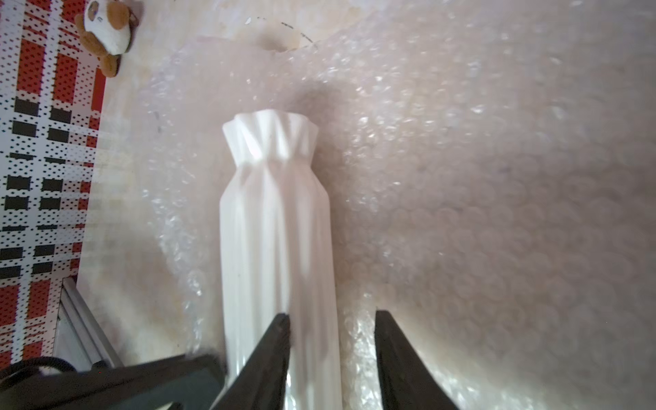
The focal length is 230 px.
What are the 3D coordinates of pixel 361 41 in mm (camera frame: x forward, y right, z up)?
(146, 21, 95)

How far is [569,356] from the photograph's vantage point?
9.4 cm

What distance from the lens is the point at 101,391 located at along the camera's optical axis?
91 millimetres

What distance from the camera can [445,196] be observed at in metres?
0.12

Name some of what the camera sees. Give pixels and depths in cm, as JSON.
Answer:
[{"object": "wrap", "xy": [461, 177], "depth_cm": 11.6}, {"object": "vase", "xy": [276, 231], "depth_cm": 10.6}]

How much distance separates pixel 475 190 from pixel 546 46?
65 mm

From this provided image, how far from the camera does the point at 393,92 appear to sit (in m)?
0.13

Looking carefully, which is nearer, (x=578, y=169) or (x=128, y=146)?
(x=578, y=169)

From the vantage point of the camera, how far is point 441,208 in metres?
0.12

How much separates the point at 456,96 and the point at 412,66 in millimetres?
30

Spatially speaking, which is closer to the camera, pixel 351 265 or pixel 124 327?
pixel 351 265

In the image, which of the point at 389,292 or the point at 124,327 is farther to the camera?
the point at 124,327

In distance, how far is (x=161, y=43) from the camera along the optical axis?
28.9 cm

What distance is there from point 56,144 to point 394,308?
588mm

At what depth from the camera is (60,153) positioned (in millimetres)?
400

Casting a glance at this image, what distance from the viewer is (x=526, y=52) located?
0.11 m

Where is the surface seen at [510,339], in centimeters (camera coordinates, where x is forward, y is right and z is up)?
(10.3, 8.2, -5.8)

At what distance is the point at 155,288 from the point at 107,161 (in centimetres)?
23.3
